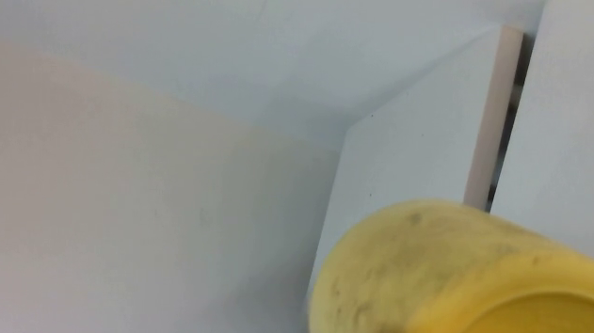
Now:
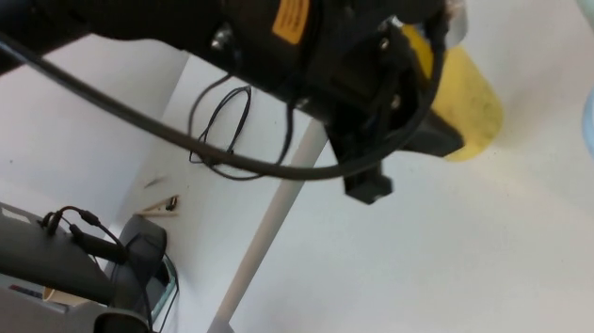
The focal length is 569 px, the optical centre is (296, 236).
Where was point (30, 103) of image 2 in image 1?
[191, 316]
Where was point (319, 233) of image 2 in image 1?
out of view
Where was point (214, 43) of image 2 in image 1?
moved
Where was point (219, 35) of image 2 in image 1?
moved
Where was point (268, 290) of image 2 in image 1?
out of view
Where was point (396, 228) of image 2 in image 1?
out of view
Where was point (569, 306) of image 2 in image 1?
out of view
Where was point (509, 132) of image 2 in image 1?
out of view
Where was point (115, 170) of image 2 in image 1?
out of view
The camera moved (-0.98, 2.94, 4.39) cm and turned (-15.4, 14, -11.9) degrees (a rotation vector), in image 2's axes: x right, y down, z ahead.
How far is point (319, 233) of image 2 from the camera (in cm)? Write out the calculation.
In image 1: out of view, so can't triangulate
Depth by eye ~ 58.7 cm
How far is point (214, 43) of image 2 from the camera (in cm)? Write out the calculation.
In image 1: it moved, so can't triangulate
Depth by eye ~ 27.9 cm
